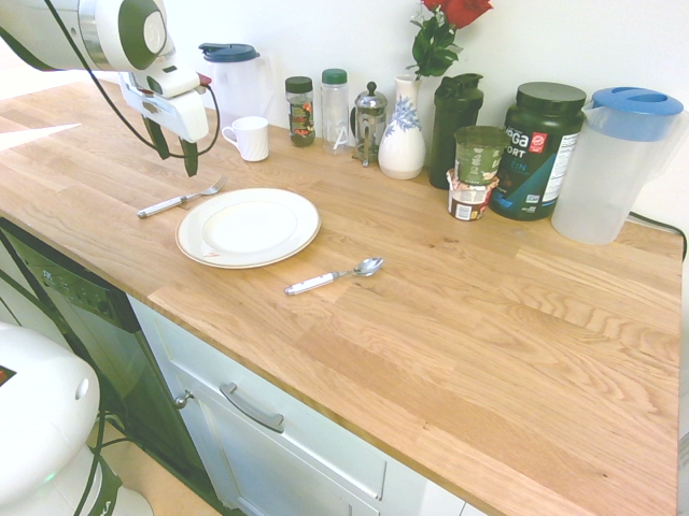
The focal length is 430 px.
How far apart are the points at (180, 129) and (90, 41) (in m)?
0.185
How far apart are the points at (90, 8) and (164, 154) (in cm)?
32.8
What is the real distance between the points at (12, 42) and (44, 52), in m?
0.033
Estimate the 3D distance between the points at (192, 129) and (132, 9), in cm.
18.5
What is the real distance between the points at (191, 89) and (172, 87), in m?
0.031
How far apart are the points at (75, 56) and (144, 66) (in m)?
0.079
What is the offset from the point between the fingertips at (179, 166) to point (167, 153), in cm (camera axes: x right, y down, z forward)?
-2.8, -2.8, 1.2
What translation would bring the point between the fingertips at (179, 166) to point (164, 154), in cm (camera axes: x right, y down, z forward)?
-3.2, -2.4, 0.7
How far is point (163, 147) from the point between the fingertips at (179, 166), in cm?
4.6
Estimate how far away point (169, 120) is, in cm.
70.0
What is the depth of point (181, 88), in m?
0.640
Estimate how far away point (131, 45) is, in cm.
53.2
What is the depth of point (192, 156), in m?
0.756
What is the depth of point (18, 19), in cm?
49.7
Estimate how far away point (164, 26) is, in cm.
59.1
